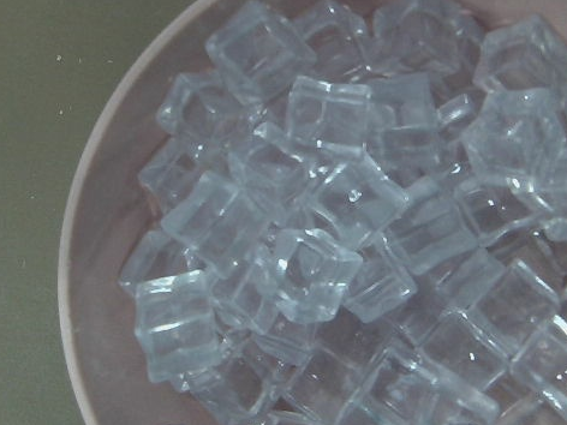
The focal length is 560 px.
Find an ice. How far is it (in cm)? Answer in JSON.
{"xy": [258, 54], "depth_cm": 16.5}
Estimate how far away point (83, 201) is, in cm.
15.9
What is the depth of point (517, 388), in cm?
18.1
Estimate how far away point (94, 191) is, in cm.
16.2
